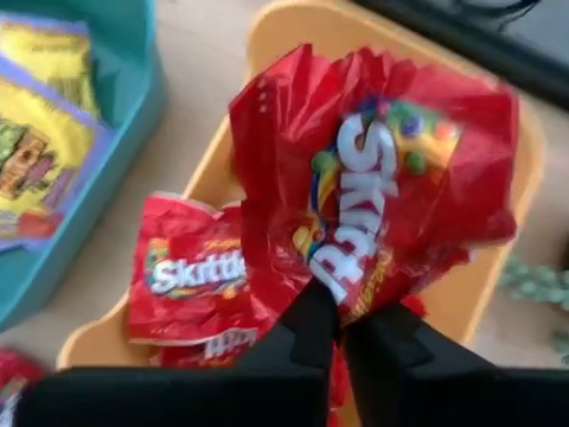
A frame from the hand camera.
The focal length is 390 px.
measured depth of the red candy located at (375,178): 7.7 centimetres
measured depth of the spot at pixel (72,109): 20.5 centimetres
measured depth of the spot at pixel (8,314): 17.6 centimetres
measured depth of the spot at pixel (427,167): 7.2 centimetres
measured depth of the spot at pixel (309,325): 7.0 centimetres
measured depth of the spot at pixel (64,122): 20.5 centimetres
